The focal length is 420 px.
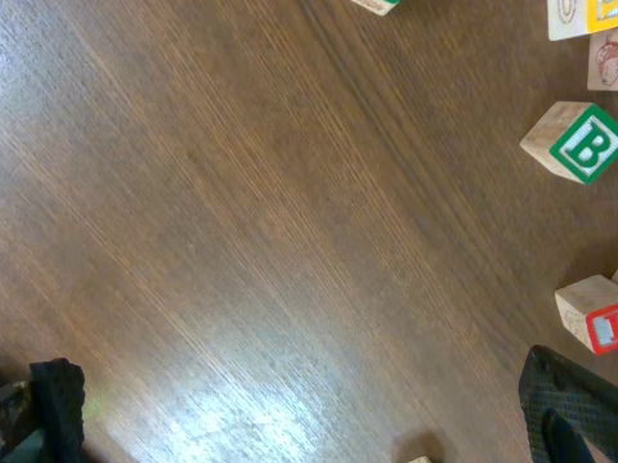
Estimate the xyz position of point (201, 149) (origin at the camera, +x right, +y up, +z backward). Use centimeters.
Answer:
(-6.4, 4.8, -24.6)

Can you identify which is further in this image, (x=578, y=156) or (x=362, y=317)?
(x=362, y=317)

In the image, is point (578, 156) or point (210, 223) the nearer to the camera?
point (578, 156)

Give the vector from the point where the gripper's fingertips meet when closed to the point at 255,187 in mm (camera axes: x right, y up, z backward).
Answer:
(-27, 61, -158)

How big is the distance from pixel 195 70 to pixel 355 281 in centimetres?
16.0

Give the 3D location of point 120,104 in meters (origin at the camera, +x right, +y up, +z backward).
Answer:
(-0.110, 0.074, -0.237)

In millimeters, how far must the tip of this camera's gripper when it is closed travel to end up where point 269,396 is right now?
226

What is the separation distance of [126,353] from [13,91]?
0.598ft

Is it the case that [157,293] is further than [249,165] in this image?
Yes

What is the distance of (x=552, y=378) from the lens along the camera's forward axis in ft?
0.259

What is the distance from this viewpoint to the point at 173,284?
0.273 m

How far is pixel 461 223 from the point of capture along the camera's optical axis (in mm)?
262

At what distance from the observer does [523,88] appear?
0.238 metres

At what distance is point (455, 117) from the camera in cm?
24.2

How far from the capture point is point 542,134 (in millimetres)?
231

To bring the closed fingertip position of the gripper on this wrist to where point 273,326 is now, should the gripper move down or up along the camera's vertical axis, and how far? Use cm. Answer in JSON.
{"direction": "down", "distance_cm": 3.0}

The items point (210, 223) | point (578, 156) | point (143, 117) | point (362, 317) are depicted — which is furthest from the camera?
point (362, 317)

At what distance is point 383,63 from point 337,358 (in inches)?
7.54

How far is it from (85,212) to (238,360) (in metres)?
0.142

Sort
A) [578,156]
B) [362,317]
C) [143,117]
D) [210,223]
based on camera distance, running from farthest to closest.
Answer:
[362,317] > [210,223] > [143,117] > [578,156]

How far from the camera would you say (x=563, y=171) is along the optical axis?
228mm

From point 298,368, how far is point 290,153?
15.0 centimetres

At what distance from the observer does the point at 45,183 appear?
0.823 feet

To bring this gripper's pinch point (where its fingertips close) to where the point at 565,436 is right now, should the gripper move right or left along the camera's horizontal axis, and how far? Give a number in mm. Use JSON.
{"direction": "right", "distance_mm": 53}

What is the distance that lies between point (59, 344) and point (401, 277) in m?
0.242

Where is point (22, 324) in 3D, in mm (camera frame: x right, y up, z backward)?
(-202, -66, -283)

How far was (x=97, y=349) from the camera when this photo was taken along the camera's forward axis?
289 millimetres
